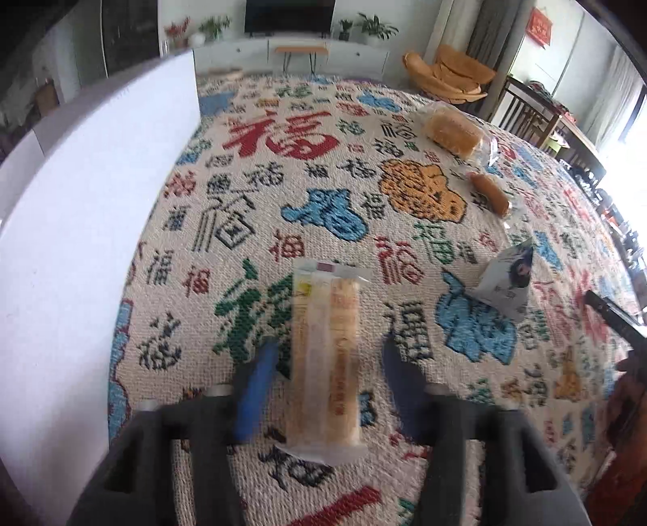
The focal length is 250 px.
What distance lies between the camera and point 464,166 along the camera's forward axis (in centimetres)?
25.6

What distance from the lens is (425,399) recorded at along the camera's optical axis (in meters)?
0.07

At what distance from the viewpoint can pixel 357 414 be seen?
0.10m

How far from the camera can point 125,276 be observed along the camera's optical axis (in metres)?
0.13

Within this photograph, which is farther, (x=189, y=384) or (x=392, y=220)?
(x=392, y=220)

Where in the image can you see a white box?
[101,202]

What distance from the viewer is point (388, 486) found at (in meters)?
0.10

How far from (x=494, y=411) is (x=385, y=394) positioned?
68 mm

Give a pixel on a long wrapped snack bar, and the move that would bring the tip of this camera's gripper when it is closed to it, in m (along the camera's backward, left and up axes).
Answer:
(326, 356), offset (0.016, 0.000, -0.002)

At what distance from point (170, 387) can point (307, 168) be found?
192 millimetres

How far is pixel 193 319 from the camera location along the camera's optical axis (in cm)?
12.6

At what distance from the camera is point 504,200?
20.9cm

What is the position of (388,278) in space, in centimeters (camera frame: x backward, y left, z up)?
(-15.7, -4.0, 0.0)

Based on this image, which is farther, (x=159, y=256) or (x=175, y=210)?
(x=175, y=210)

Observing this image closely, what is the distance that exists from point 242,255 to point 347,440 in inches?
4.80

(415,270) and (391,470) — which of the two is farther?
(415,270)

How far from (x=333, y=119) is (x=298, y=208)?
0.17 metres

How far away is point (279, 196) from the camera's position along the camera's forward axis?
7.13 inches

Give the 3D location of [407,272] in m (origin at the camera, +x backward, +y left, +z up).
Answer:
(-0.162, -0.055, 0.004)
